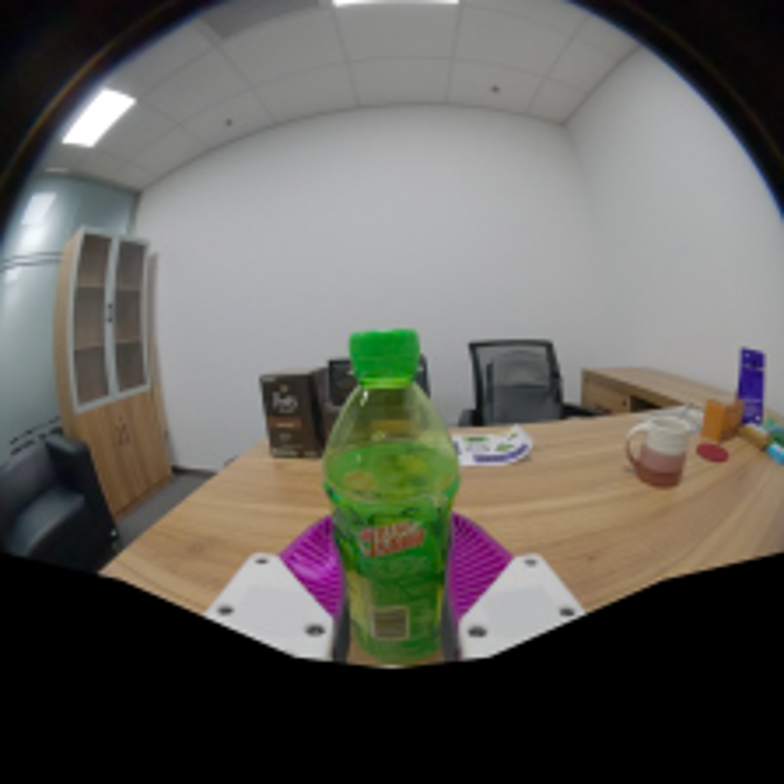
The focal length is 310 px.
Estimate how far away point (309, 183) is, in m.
1.526
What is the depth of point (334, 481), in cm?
9.8
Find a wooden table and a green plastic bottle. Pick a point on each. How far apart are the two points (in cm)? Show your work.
Wooden table: at (596, 519), depth ~ 25.5 cm
Green plastic bottle: at (390, 491), depth ~ 9.2 cm
Difference across the image ~ 24.8 cm
Depth difference = 25.5 - 9.2 = 16.3 cm
Total distance = sqrt(difference across the image**2 + depth difference**2) = sqrt(24.8**2 + 16.3**2) = 29.7 cm
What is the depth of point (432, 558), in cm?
10.0
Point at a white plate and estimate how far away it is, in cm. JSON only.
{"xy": [495, 446], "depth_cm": 49.5}
